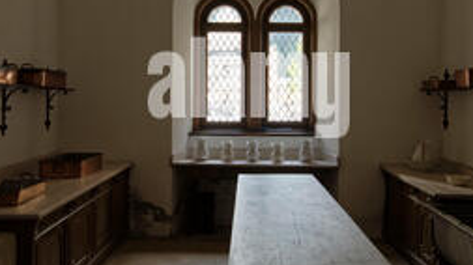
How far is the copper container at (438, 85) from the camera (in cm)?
480.1
